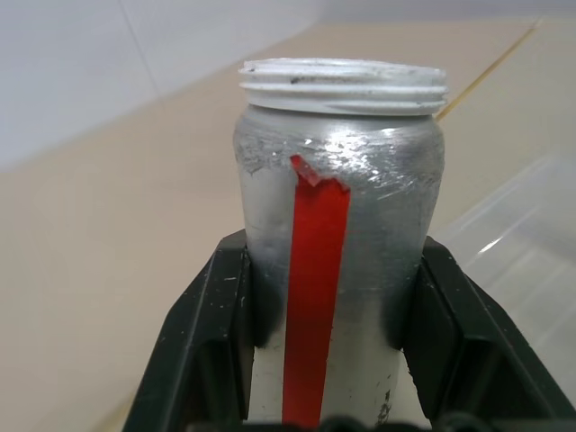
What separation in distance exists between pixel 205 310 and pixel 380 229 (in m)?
0.034

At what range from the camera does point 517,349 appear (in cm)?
6.0

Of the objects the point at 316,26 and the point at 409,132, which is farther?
the point at 316,26

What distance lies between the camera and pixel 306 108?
0.200ft

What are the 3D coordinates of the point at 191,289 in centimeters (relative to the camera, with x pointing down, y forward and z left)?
(1.4, 7.0, 1.9)

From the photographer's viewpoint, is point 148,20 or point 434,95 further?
point 148,20

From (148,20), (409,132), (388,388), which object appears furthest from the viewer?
(148,20)

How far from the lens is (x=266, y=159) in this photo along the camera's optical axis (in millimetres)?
64

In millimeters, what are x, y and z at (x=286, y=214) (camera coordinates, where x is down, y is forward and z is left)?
(0, 65, 0)

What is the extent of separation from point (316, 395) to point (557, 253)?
15.3cm

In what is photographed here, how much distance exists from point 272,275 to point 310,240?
0.015 metres

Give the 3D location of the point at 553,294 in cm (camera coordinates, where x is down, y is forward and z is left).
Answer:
(3.4, 15.1, -11.4)

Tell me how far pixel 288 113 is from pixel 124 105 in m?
0.539

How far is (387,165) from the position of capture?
61 millimetres

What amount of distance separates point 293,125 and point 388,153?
0.017m

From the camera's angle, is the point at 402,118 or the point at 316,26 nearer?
the point at 402,118

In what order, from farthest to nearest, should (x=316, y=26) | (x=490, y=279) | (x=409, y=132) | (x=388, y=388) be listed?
(x=316, y=26)
(x=490, y=279)
(x=388, y=388)
(x=409, y=132)

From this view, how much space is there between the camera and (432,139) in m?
0.066

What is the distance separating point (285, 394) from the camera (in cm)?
7.9

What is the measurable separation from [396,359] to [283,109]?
6.3cm

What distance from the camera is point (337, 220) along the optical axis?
0.200ft

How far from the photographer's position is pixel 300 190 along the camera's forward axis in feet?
0.200

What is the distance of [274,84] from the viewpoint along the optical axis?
0.062 metres
